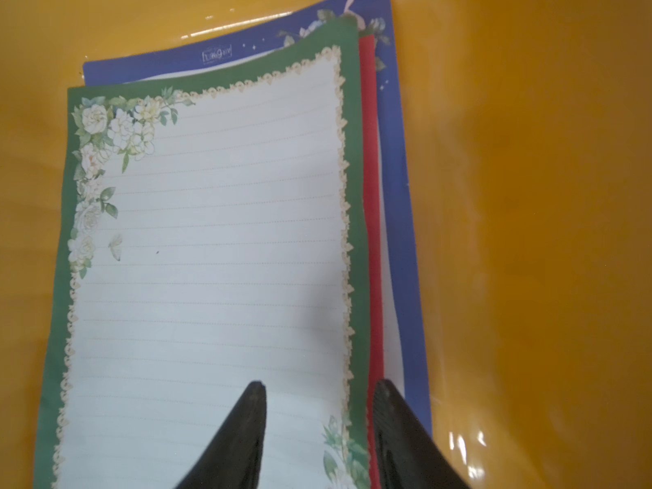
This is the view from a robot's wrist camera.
Query: How far away from the viewer does the green-bordered sheet @ (207, 254) sit (cm)? Roughly is fine.
Result: approximately 13 centimeters
Query: How far is the surface at (128, 421) from where the picture was taken (cm)? Roughly is fine.
Result: approximately 13 centimeters
Query: Between the green-bordered sheet @ (207, 254) and the surface at (71, 382), what's the distance (cm)? Roughly is fine.
Result: approximately 10 centimeters
Query: The surface at (71, 382) — depth (cm)? Roughly is fine.
Result: approximately 14 centimeters
Query: Tell me how far into the scene the surface at (307, 204) sits, measured from the camera. Use cm. Roughly is fine.
Result: approximately 12 centimeters
Query: Please tell me the depth of the surface at (364, 297) as seen from the camera. Use cm. Roughly is fine.
Result: approximately 12 centimeters
